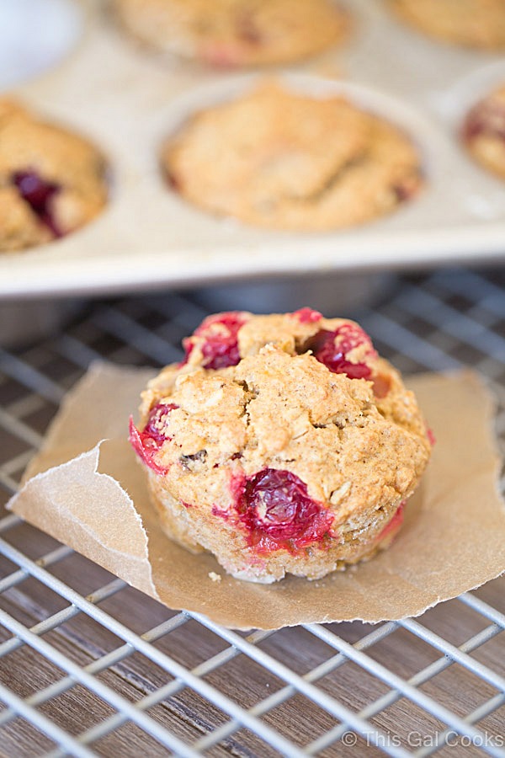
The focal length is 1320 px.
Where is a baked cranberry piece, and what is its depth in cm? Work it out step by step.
Position in the image: (281, 511)
Endpoints: (243, 488), (322, 536)
Size in pixels = sqrt((322 - 243)**2 + (536 - 488)**2) = 92 px
True size ~ 1.9 cm
Distance from the camera = focal length * true size / size in pixels = 1320 * 1.9 / 92 = 27.3 cm
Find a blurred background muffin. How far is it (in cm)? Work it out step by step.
Position in the image: (293, 161)
Endpoints: (164, 153), (419, 168)
Size in pixels = sqrt((419 - 164)**2 + (168 - 153)**2) = 255 px
True size ~ 7.6 cm
Distance from the camera = focal length * true size / size in pixels = 1320 * 7.6 / 255 = 39.3 cm
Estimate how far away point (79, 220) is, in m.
0.37
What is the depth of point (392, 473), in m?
0.28
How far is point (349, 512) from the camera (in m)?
0.27
